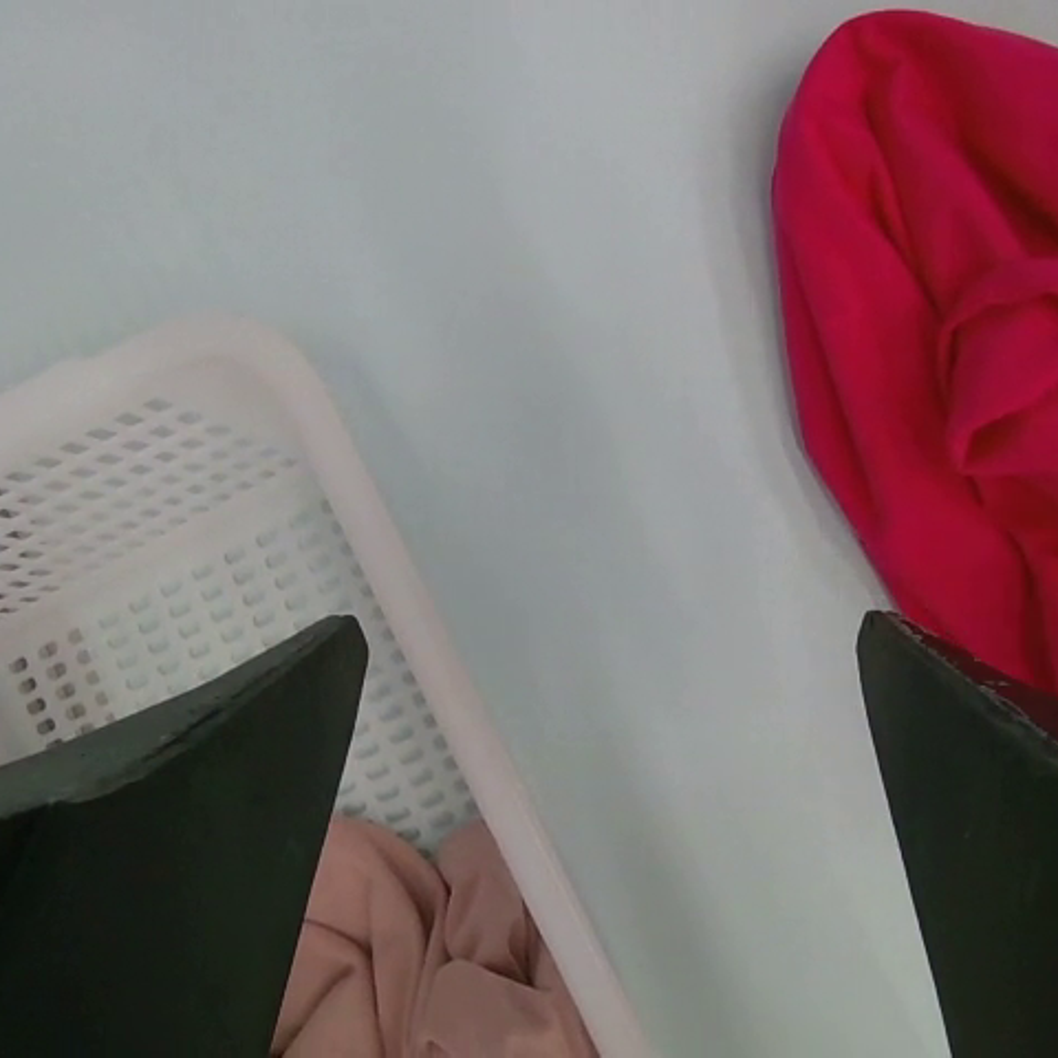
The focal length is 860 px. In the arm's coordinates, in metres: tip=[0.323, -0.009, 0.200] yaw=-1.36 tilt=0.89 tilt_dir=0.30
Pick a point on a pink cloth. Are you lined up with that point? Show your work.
Pink cloth: at (404, 948)
Where the gripper would land if lowered vertically: (667, 585)
Error right in the picture ≈ -0.097 m
Error up in the picture ≈ -0.135 m
Picture right, in the arm's axes = (cos(yaw), sin(yaw)) = (cos(-1.36), sin(-1.36)) = (0.209, -0.978)
Picture up, in the arm's axes = (-sin(yaw), cos(yaw)) = (0.978, 0.209)
Move = error right × picture right + error up × picture up = -0.097 × (0.209, -0.978) + (-0.135) × (0.978, 0.209) = (-0.152, 0.067) m
Goal = tip + move = (0.323, -0.009) + (-0.152, 0.067) = (0.171, 0.058) m
Length of the move = √((-0.152)² + 0.067²) = 0.166 m
Lined up (within 0.02 m)? 0.166 ≥ 0.02, so no
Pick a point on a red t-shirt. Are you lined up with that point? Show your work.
Red t-shirt: at (1030, 375)
Where the gripper would land if lowered vertically: (667, 585)
Error right in the picture ≈ 0.121 m
Error up in the picture ≈ 0.069 m
Picture right, in the arm's axes = (cos(yaw), sin(yaw)) = (cos(-1.36), sin(-1.36)) = (0.209, -0.978)
Picture up, in the arm's axes = (-sin(yaw), cos(yaw)) = (0.978, 0.209)
Move = error right × picture right + error up × picture up = 0.121 × (0.209, -0.978) + 0.069 × (0.978, 0.209) = (0.093, -0.104) m
Goal = tip + move = (0.323, -0.009) + (0.093, -0.104) = (0.416, -0.113) m
Length of the move = √(0.093² + (-0.104)²) = 0.140 m
Lined up (within 0.02 m)? 0.140 ≥ 0.02, so no
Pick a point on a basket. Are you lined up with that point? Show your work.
Basket: at (358, 521)
Where the gripper would land if lowered vertically: (667, 585)
Error right in the picture ≈ -0.078 m
Error up in the picture ≈ 0.023 m
Picture right, in the arm's axes = (cos(yaw), sin(yaw)) = (cos(-1.36), sin(-1.36)) = (0.209, -0.978)
Picture up, in the arm's axes = (-sin(yaw), cos(yaw)) = (0.978, 0.209)
Move = error right × picture right + error up × picture up = -0.078 × (0.209, -0.978) + 0.023 × (0.978, 0.209) = (0.006, 0.081) m
Goal = tip + move = (0.323, -0.009) + (0.006, 0.081) = (0.329, 0.072) m
Length of the move = √(0.006² + 0.081²) = 0.081 m
Lined up (within 0.02 m)? 0.081 ≥ 0.02, so no
